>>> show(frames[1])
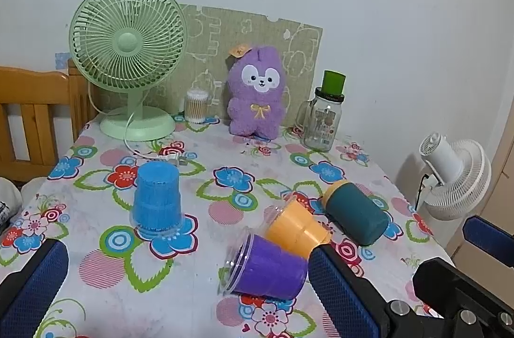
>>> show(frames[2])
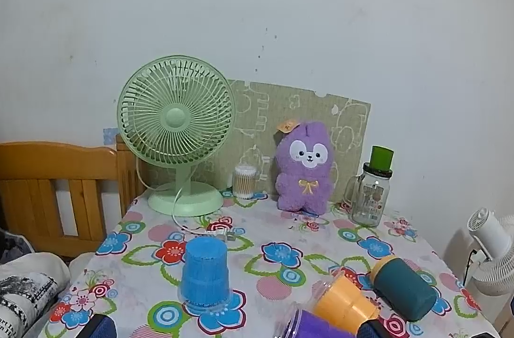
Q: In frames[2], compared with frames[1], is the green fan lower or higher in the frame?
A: lower
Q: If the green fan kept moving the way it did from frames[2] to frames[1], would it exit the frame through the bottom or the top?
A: the top
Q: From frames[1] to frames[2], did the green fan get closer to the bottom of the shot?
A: yes
